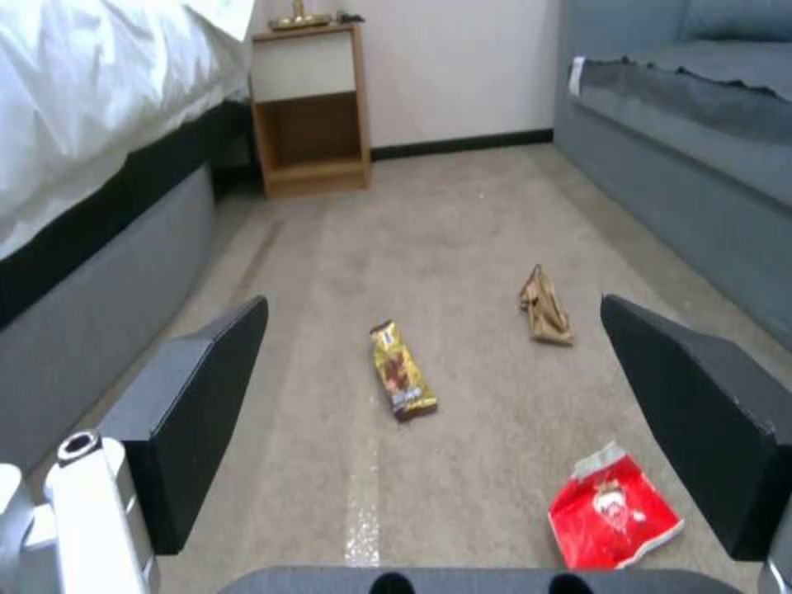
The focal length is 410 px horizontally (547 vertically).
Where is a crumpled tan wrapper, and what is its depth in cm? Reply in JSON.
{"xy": [545, 307], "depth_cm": 78.8}
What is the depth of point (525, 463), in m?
0.566
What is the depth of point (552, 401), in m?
0.651
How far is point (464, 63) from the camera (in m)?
1.700
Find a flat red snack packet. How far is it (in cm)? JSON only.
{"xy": [612, 513], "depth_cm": 45.4}
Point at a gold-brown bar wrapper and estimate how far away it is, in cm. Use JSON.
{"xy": [403, 381], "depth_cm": 69.3}
